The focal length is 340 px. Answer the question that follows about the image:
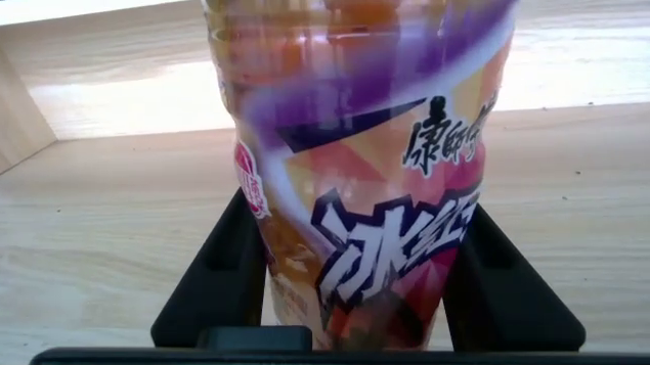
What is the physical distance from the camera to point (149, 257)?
240mm

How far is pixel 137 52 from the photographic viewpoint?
0.389m

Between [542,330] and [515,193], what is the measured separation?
21.3 centimetres

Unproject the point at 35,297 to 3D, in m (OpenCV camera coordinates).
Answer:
(-0.193, 0.077, 0.224)

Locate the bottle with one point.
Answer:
(361, 202)

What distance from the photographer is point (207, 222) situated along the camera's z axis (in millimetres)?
263

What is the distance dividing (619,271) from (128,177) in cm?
39.6

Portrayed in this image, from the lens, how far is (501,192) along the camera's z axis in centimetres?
25.5

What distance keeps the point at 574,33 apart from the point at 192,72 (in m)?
0.399

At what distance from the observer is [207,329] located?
6.3 centimetres

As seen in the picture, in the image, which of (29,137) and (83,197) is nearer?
(83,197)

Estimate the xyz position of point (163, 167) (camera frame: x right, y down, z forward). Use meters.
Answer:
(-0.164, -0.015, 0.342)

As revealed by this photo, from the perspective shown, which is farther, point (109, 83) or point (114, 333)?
point (109, 83)

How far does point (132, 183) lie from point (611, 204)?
0.397m

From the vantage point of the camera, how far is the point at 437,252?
0.080 metres

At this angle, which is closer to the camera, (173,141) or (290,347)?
(290,347)

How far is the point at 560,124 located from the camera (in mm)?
332

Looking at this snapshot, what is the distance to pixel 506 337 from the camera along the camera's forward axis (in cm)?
6.3
